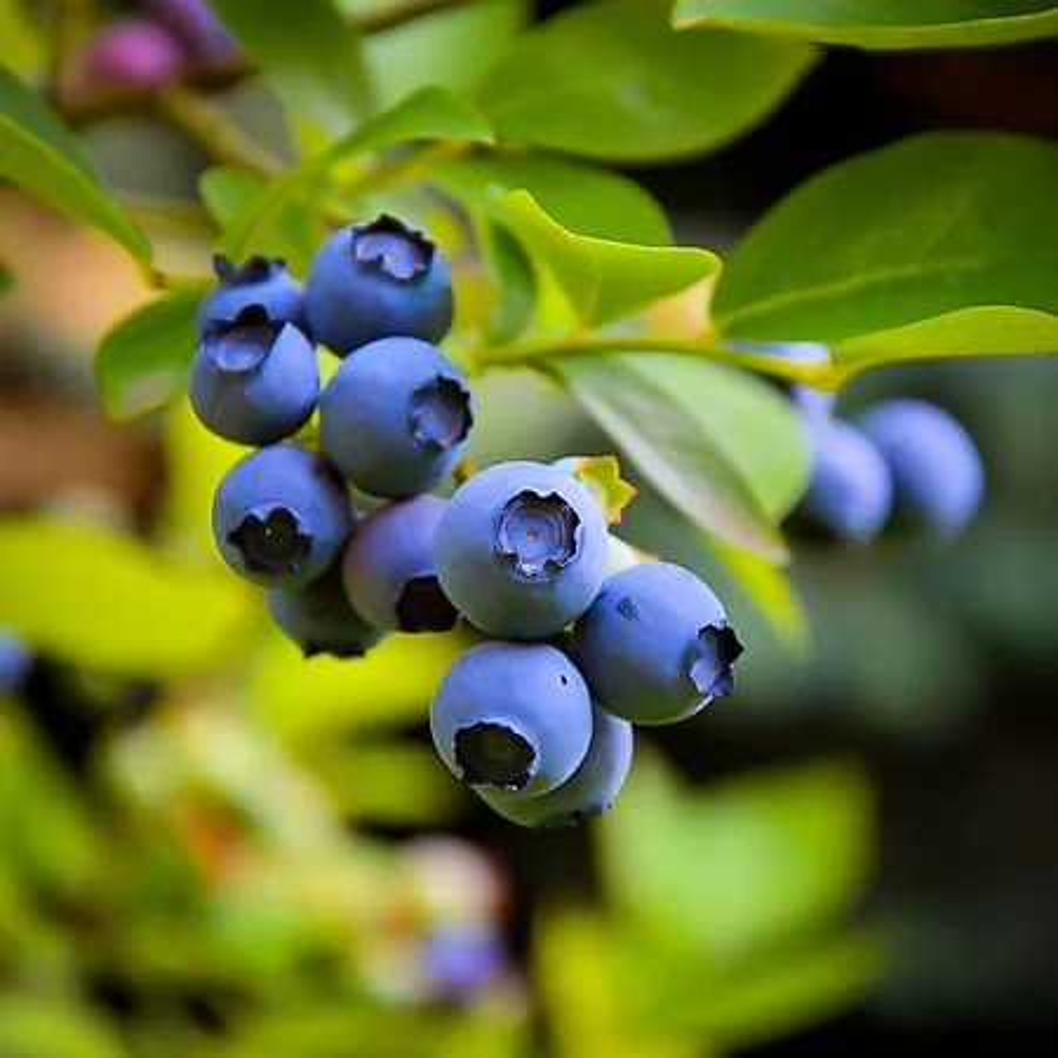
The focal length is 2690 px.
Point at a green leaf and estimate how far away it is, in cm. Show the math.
Position in the image: (360, 142)
Edges: (222, 238), (461, 102)
Size in the image = √((461 - 222)² + (238 - 102)²) = 275 px
Real size ≈ 2.5 cm
Distance from the camera = focal length × real size / size in the image = 2690 × 2.5 / 275 = 24.5 cm
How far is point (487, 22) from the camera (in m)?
0.339
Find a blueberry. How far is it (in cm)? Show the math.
Position in the image: (523, 551)
Edges: (511, 638), (534, 464)
Size in the image = √((534 - 511)² + (638 - 464)²) = 176 px
Real size ≈ 1.4 cm
Distance from the camera = focal length × real size / size in the image = 2690 × 1.4 / 176 = 21.4 cm
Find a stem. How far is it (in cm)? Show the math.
Position in the image: (657, 344)
Edges: (478, 353), (835, 372)
Size in the image = √((835 - 478)² + (372 - 353)²) = 358 px
Real size ≈ 3.4 cm
Distance from the camera = focal length × real size / size in the image = 2690 × 3.4 / 358 = 25.5 cm
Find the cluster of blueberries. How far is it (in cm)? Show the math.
Position in the image: (431, 544)
Edges: (215, 262), (628, 765)
Size in the image = √((628 - 215)² + (765 - 262)²) = 651 px
Real size ≈ 5.5 cm
Distance from the camera = focal length × real size / size in the image = 2690 × 5.5 / 651 = 22.7 cm
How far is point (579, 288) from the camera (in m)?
0.245
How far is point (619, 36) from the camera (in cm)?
26.8
